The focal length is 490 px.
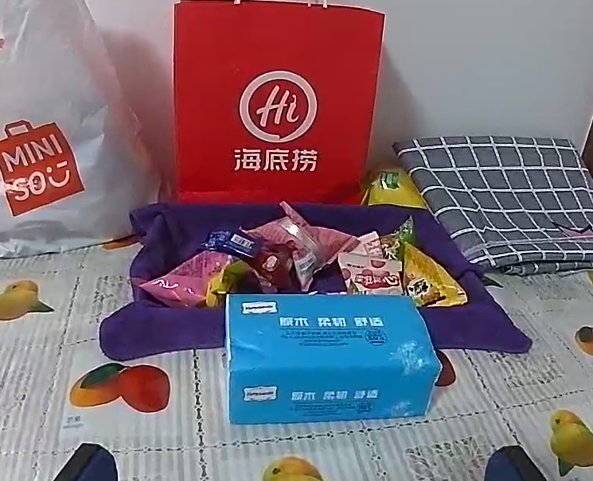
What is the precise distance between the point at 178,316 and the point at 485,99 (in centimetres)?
56.4

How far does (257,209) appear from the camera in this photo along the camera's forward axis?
1.920 ft

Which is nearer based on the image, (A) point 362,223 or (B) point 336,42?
(B) point 336,42

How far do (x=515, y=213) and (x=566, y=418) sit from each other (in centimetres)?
33.8

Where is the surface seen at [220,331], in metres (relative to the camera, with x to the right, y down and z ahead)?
(-0.065, 0.077, 0.408)

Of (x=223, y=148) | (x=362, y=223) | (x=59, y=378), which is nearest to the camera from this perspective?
(x=59, y=378)

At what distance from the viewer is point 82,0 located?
431 millimetres

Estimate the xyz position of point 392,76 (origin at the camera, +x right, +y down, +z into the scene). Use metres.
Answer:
(0.133, -0.233, 0.654)

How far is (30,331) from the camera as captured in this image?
0.409 meters

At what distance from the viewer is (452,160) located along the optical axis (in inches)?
26.24

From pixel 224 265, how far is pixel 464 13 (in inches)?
19.92

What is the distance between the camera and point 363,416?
354mm

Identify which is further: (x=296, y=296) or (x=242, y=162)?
(x=242, y=162)

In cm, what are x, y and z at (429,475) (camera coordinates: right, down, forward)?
(9.7, 16.6, 31.3)

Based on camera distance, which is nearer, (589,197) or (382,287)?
(382,287)

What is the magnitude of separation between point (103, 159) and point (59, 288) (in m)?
0.144

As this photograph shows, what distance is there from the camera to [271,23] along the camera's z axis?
0.485 meters

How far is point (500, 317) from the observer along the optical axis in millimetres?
436

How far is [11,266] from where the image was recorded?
497 mm

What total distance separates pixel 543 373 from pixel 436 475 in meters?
0.178

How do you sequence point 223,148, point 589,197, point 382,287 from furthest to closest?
point 589,197 > point 223,148 > point 382,287

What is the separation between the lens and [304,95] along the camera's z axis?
0.532 metres

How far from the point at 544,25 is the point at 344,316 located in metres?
0.594
